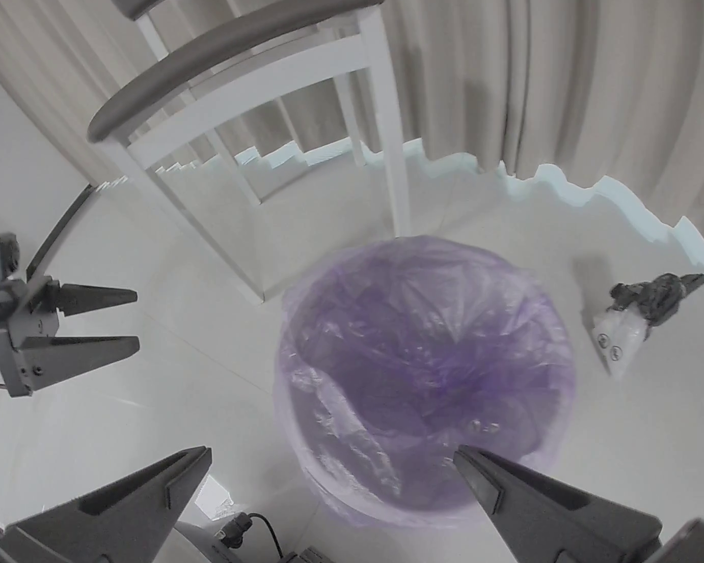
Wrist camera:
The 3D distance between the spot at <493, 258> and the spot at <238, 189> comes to 0.909 meters.
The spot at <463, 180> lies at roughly 0.652 meters from the camera.
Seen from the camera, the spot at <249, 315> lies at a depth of 0.553 meters.
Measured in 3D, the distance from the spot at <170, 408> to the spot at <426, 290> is 0.583 meters.
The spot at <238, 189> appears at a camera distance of 0.887 meters.
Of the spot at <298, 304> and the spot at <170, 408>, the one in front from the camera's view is the spot at <298, 304>.
